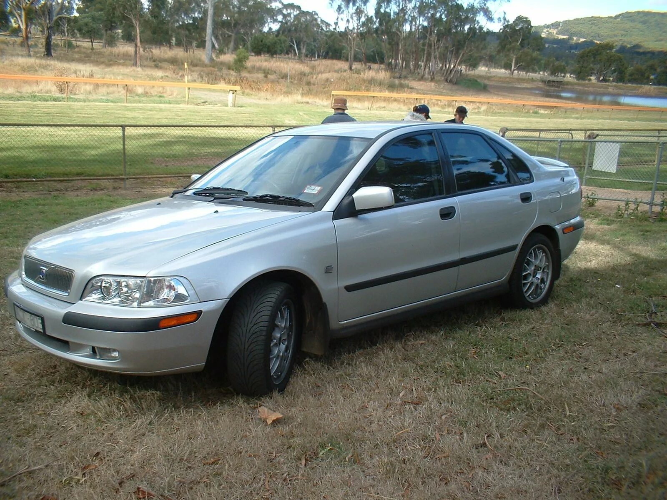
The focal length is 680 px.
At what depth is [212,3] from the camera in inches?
2586

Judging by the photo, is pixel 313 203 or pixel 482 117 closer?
pixel 313 203

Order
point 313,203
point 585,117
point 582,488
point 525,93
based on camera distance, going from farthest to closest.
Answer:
point 525,93 > point 585,117 > point 313,203 > point 582,488

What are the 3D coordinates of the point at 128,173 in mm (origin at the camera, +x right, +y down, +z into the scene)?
(-4263, -1588, 14180)

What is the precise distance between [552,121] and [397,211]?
3818 centimetres

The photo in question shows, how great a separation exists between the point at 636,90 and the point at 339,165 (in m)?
61.5

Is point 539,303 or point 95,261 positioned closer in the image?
point 95,261

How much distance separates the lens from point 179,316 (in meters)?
3.57

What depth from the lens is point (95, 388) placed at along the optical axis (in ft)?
13.7

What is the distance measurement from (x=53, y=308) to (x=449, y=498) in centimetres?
231

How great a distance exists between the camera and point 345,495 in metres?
3.07

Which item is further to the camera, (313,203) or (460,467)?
(313,203)

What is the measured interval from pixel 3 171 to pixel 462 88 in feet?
216

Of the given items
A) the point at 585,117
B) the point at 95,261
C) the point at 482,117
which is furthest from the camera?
the point at 585,117

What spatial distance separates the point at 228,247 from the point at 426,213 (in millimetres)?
1603

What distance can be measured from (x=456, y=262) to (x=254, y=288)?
1.75 metres

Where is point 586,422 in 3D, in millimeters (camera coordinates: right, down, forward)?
(1396, 954, 3770)

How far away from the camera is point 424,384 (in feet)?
14.1

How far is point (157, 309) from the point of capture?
3545 mm

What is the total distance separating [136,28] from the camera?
61.9 meters

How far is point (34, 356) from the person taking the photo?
15.2 ft

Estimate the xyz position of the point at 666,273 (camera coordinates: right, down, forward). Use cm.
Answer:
(350, 25, 718)

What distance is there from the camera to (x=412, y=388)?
13.9ft
